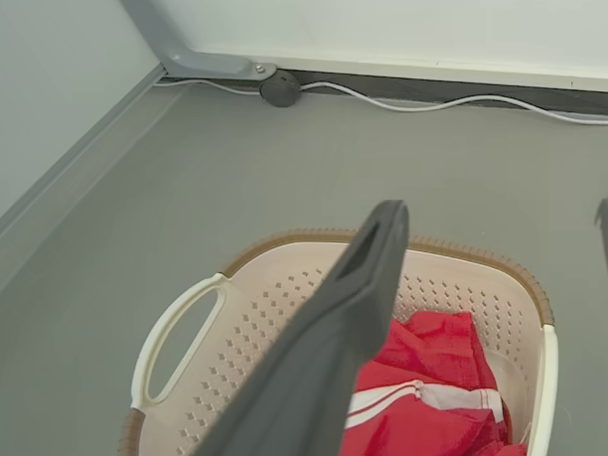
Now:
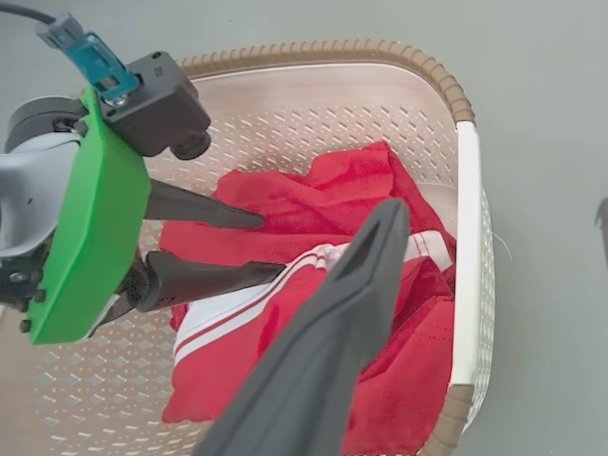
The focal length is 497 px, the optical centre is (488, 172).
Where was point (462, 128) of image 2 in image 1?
[547, 329]
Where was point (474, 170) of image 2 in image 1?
[554, 360]
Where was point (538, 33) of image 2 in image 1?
[588, 256]
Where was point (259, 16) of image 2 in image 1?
[380, 185]
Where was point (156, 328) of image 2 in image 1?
hidden
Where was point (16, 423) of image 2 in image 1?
out of view
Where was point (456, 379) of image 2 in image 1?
out of view
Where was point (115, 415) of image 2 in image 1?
out of view
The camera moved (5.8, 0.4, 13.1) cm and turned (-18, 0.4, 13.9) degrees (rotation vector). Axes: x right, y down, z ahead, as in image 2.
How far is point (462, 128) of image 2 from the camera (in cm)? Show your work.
In image 1: (547, 329)
Lens distortion: small
Without the rotation = (547, 329) rotated by (18, -0.4, -13.9) degrees = (557, 152)
Shift in x = 557 - 462 = 95 px
Pixels from centre = 557 - 488 = 69 px
Depth = (focal length * move right - pixels from centre * move ahead) / shift = (497 * 5.8 - 69 * 13.1) / 95 = (2882.6 - 903.9) / 95 = 1978.7 / 95 = 20.8 cm
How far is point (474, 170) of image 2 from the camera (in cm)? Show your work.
In image 1: (554, 360)
Lens distortion: small
Without the rotation = (554, 360) rotated by (18, -0.4, -13.9) degrees = (569, 178)
Shift in x = 569 - 474 = 95 px
Pixels from centre = 569 - 488 = 81 px
Depth = (focal length * move right - pixels from centre * move ahead) / shift = (497 * 5.8 - 81 * 13.1) / 95 = (2882.6 - 1061.1) / 95 = 1821.5 / 95 = 19.2 cm
